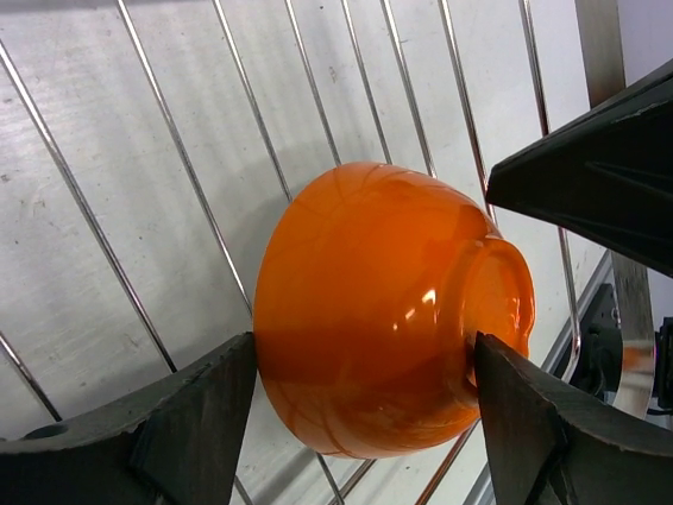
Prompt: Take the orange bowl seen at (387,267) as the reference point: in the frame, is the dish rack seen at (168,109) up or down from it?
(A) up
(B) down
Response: A

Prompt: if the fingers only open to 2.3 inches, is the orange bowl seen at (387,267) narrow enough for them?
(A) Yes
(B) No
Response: B

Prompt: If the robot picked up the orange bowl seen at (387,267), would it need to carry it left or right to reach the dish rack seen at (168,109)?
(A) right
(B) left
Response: B

